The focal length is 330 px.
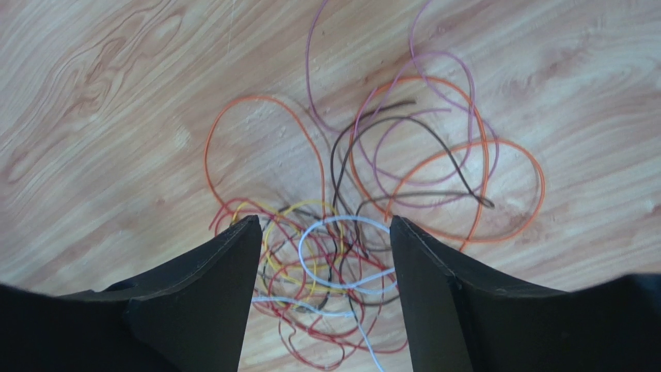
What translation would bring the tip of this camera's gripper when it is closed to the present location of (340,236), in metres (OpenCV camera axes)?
(0.012, 0.025, 0.121)

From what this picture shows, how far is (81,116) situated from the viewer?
0.279m

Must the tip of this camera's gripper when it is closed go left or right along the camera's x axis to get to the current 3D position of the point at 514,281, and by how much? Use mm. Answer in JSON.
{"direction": "right", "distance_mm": 44}

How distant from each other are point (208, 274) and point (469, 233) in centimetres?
21.3

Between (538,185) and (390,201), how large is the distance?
101 millimetres

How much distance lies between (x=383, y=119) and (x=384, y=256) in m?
0.110

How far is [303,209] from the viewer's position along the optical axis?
0.268 m

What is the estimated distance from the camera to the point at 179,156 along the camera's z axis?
0.274 m

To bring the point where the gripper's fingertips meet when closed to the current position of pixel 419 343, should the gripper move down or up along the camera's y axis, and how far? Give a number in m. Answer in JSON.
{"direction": "down", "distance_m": 0.032}

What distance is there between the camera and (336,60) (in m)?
0.223

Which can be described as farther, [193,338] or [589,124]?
[589,124]

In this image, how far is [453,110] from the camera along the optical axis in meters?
0.219

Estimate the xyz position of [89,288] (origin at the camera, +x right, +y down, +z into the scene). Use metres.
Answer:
(-0.254, 0.111, 0.354)

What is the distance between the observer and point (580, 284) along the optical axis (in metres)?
0.243

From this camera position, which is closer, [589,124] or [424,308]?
[424,308]

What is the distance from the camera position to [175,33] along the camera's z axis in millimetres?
238

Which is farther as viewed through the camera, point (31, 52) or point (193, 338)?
point (31, 52)

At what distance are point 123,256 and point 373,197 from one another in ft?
0.838

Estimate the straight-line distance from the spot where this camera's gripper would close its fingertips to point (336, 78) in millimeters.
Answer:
119

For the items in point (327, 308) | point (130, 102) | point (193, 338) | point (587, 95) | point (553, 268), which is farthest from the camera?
point (327, 308)

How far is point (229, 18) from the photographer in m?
0.227

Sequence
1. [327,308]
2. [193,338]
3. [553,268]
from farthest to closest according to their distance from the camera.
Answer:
[327,308] > [553,268] > [193,338]

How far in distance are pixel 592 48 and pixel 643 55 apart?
2.6 centimetres

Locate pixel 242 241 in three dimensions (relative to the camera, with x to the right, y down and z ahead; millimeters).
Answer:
(-29, 20, 117)

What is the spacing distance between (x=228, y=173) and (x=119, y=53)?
122 mm

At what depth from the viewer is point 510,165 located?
0.734 feet

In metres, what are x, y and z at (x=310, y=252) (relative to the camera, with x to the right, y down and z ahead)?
(-0.014, 0.057, 0.281)
